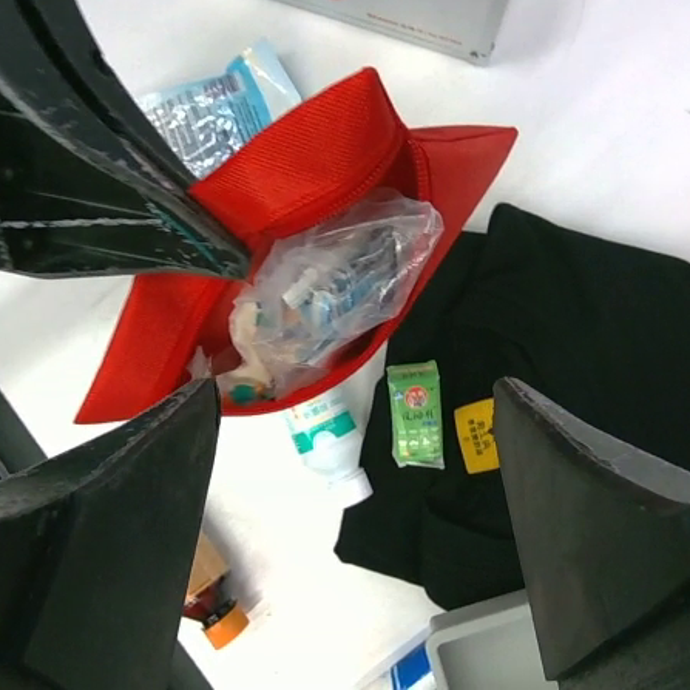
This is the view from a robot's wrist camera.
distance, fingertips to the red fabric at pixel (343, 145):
3.1 in
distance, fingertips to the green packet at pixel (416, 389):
10.2 in
